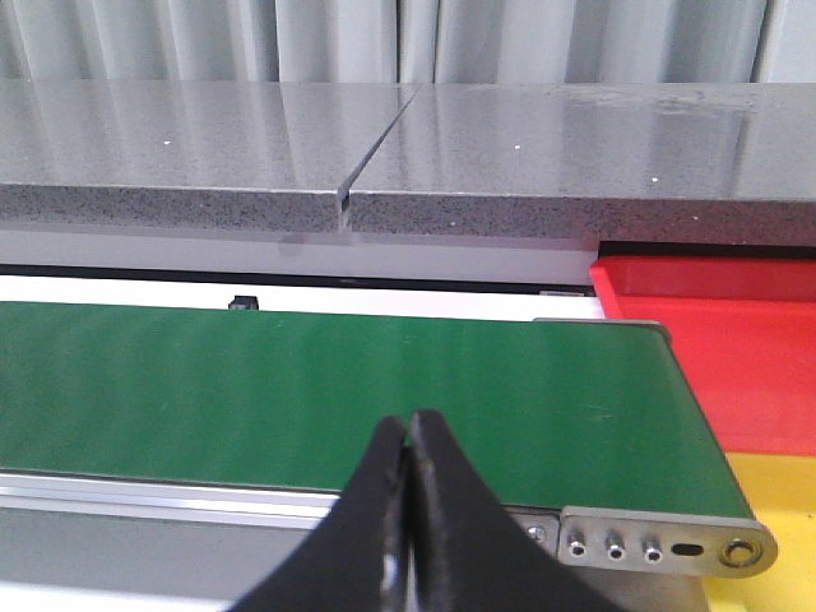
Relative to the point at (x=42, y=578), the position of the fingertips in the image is higher.
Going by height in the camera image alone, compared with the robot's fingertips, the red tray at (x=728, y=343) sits higher.
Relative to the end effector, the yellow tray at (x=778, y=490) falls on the right.
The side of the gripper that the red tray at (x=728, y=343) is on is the right.
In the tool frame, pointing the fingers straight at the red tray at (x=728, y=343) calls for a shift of 24cm right and 14cm down.
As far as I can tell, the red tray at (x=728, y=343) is 49cm from the camera.
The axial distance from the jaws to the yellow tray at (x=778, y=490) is 18cm.
